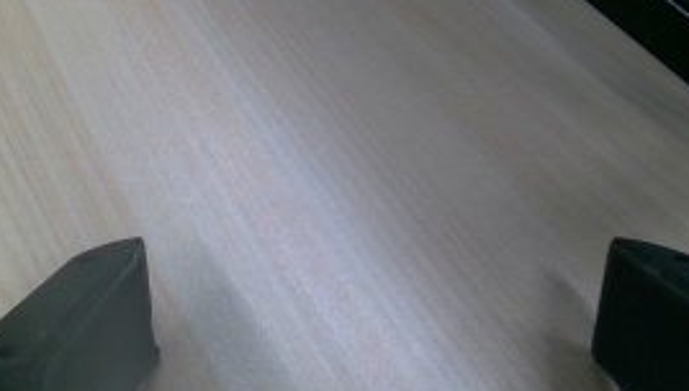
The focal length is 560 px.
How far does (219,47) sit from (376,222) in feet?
0.206

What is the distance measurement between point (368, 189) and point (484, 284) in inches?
1.21

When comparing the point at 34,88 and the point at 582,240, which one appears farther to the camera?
the point at 34,88

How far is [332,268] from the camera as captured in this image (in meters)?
0.110

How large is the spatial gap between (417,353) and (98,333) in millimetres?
57

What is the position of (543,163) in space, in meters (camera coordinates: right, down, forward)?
(0.043, -0.007, 0.124)

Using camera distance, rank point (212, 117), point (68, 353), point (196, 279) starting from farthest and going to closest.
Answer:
point (212, 117) > point (196, 279) > point (68, 353)

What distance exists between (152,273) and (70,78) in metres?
0.060

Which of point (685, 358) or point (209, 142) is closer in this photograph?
point (685, 358)

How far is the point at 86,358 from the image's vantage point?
62mm

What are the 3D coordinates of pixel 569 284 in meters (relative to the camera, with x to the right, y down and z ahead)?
(0.043, 0.017, 0.108)

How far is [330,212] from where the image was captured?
0.116 meters

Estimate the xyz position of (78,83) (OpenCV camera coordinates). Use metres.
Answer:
(-0.065, -0.027, 0.135)

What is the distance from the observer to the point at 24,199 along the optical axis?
11.7 cm

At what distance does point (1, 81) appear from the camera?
13.5cm

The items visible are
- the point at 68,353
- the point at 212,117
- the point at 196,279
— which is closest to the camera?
the point at 68,353

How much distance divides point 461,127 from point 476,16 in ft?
0.121

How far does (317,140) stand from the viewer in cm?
12.6

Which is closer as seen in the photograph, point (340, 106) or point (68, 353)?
point (68, 353)

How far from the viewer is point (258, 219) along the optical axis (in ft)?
0.378

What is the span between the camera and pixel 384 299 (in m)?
0.106

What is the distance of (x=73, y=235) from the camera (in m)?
0.113

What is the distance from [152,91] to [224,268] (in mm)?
51
